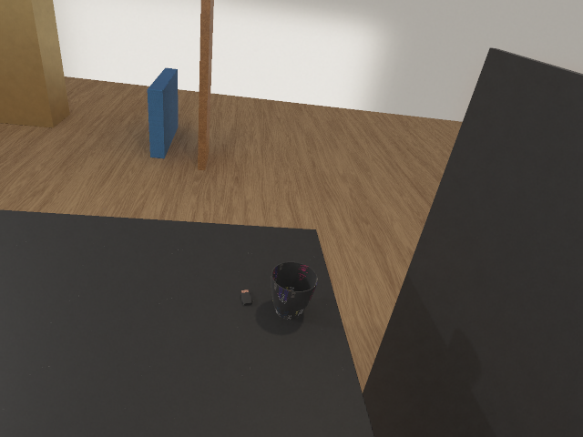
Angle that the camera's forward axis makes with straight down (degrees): 59
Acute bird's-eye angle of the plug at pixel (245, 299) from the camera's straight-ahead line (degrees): 21
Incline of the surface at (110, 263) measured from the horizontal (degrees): 0
